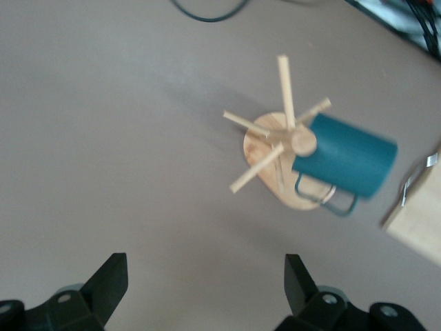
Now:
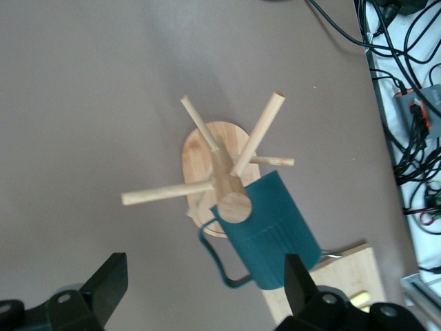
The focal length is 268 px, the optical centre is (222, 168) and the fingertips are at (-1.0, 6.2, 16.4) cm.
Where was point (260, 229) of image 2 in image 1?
[335, 151]
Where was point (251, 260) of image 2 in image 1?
[345, 179]
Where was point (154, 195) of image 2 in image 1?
[248, 175]
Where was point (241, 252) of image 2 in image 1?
[333, 180]
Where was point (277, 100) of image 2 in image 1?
[282, 61]
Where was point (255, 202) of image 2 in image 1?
[317, 134]
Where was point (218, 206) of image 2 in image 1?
[293, 147]
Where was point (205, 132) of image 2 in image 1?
[254, 126]
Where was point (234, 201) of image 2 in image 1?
[300, 139]
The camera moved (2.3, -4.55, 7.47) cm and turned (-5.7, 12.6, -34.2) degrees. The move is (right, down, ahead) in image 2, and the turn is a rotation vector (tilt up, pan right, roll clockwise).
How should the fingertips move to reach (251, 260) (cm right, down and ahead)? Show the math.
In image 1: (345, 179)
Lens distortion: small
Without the rotation = (345, 179) rotated by (5.7, -12.6, 34.2) degrees = (264, 200)
Parallax in y = 200 - 260 = -60 px
Pixels from centre = 200 - 168 = 32 px
Depth = (focal length * move down - pixels from centre * move ahead) / parallax = (268 * (-4.55) - 32 * 7.47) / (-60) = (-1219.4 - 239.04) / (-60) = -1458.44 / (-60) = 24.3 cm
Right of the camera = (x - centre x) * depth / focal length = (251 - 222) * 24.3 / 268 = 2.6 cm
Down from the camera = (y - centre y) * depth / focal length = (260 - 168) * 24.3 / 268 = 8.3 cm
Offset = (right, down, depth) - fingertips = (2.6, 8.3, 24.3) - (-1.0, 6.2, 16.4) = (3.6, 2.1, 7.9) cm
Would closing now pinch that exact spot? no
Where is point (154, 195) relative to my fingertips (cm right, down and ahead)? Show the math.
In image 1: (248, 175)
Lens distortion: small
Without the rotation = (248, 175) rotated by (5.7, -12.6, 34.2) degrees = (192, 146)
Parallax in y = 146 - 195 = -49 px
Pixels from centre = 146 - 168 = -22 px
Depth = (focal length * move down - pixels from centre * move ahead) / parallax = (268 * (-4.55) - (-22) * 7.47) / (-49) = (-1219.4 - (-164.34)) / (-49) = -1055.06 / (-49) = 21.5 cm
Right of the camera = (x - centre x) * depth / focal length = (154 - 222) * 21.5 / 268 = -5.5 cm
Down from the camera = (y - centre y) * depth / focal length = (195 - 168) * 21.5 / 268 = 2.2 cm
Offset = (right, down, depth) - fingertips = (-5.5, 2.2, 21.5) - (-1.0, 6.2, 16.4) = (-4.5, -4.0, 5.1) cm
Would closing now pinch that exact spot? no
